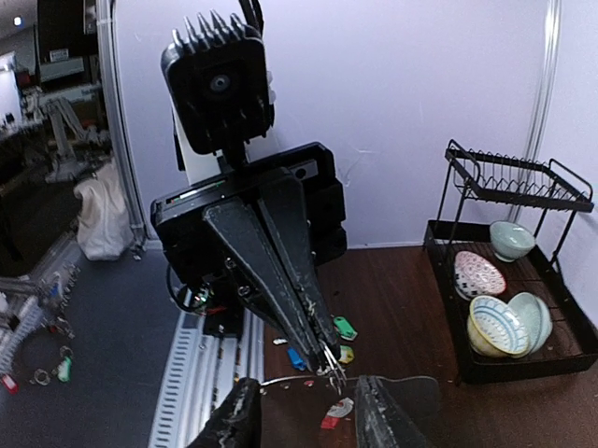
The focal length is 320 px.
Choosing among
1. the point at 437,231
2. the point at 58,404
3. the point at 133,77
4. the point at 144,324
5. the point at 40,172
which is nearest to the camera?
the point at 58,404

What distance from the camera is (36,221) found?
7.207 feet

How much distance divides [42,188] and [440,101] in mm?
4031

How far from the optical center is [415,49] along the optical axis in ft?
1.881

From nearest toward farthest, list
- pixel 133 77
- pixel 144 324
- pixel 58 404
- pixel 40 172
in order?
pixel 58 404 → pixel 144 324 → pixel 133 77 → pixel 40 172

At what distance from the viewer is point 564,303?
473mm

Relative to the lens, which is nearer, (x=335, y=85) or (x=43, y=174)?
(x=335, y=85)

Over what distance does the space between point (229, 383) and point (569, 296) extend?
647 mm

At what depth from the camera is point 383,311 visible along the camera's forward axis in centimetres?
55.4

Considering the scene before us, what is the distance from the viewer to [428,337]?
49.6 centimetres

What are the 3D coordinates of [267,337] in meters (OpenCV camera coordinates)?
(-0.059, 0.194, 0.504)

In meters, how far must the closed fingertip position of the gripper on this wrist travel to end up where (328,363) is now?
0.016

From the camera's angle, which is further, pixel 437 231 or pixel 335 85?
pixel 437 231

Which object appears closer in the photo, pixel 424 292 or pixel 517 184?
pixel 424 292

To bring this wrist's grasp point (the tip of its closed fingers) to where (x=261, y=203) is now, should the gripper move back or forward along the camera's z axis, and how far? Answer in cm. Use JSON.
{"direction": "forward", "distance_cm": 4.5}

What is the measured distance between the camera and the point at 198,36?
0.087 m

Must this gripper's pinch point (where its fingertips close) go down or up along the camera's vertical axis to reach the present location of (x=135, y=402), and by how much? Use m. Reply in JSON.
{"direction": "down", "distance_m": 0.213}

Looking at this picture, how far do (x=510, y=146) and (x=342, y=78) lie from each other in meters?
0.482

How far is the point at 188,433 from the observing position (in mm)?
343

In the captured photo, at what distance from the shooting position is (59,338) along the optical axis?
1.453ft

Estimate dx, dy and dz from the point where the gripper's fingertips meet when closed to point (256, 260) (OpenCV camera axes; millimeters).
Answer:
(-20, -39, 31)

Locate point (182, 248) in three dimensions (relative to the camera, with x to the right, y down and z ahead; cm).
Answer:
(-5.9, 1.4, 14.8)

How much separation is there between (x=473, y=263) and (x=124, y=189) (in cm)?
76.5

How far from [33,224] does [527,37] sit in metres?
3.421

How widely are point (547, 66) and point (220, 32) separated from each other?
2.844 feet

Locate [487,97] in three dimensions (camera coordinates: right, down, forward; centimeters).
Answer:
(43.8, -29.4, 62.9)

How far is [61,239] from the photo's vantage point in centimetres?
72.0
